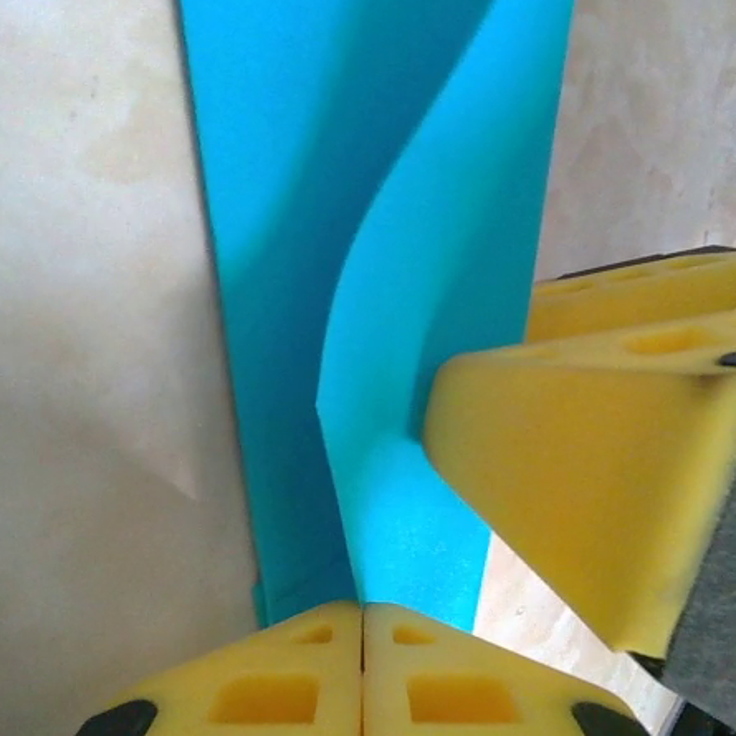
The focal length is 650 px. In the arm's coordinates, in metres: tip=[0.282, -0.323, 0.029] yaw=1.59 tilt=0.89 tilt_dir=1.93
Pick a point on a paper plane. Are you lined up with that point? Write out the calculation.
Paper plane: at (386, 195)
Spot straight below the gripper: (317, 612)
Offset right in the image ≈ 0.001 m
Offset up in the image ≈ 0.061 m
Image right, in the arm's axes = (cos(yaw), sin(yaw)) = (cos(1.59), sin(1.59)) = (-0.019, 1.000)
Image up, in the arm's axes = (-sin(yaw), cos(yaw)) = (-1.000, -0.019)
Move = offset right × image right + offset up × image up = 0.001 × (-0.019, 1.000) + 0.061 × (-1.000, -0.019) = (-0.061, 0.000) m
New position = tip + move = (0.282, -0.323) + (-0.061, 0.000) = (0.221, -0.323) m
Distance to move = √((-0.061)² + 0.000²) = 0.061 m
Lined up (within 0.02 m)? 0.061 ≥ 0.02, so no
